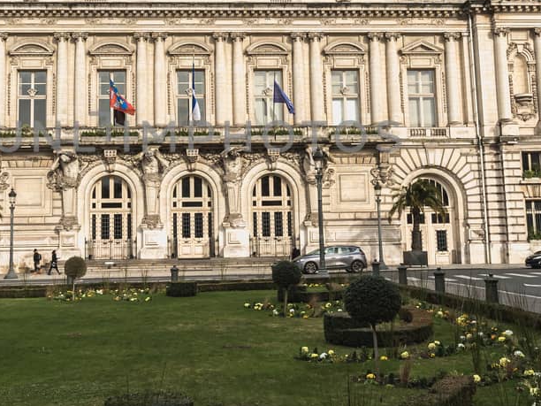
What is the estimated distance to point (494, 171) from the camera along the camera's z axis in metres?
47.9

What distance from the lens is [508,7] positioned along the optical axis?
156ft

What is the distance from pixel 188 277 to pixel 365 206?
1333 cm

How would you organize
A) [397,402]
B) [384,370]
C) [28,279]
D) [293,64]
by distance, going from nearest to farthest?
[397,402]
[384,370]
[28,279]
[293,64]

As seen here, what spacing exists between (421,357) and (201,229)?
30664mm

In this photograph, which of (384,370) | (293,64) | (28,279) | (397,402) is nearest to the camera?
(397,402)

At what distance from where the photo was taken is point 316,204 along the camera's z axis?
151 feet

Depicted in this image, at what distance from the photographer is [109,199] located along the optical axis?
45181mm

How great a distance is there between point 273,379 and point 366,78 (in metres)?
36.2

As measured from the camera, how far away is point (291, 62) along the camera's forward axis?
155 ft

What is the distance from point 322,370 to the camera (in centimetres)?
1476

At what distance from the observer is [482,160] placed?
48.1 meters

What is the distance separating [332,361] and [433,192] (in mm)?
29852

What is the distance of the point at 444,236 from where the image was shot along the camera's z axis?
1911 inches

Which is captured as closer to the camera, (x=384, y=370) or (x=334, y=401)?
(x=334, y=401)

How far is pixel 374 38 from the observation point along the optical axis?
157 feet

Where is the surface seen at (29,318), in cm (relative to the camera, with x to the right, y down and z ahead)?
(-721, 343, 2331)

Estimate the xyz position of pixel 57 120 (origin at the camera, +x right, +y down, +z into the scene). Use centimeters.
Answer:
(-1243, -479, 4456)

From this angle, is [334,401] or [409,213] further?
[409,213]

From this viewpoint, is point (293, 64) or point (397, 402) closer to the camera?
point (397, 402)

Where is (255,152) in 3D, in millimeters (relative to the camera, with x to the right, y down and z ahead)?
(-929, -3003, 45922)

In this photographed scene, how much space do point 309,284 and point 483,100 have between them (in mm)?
22432

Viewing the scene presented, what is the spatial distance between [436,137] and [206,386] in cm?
3717
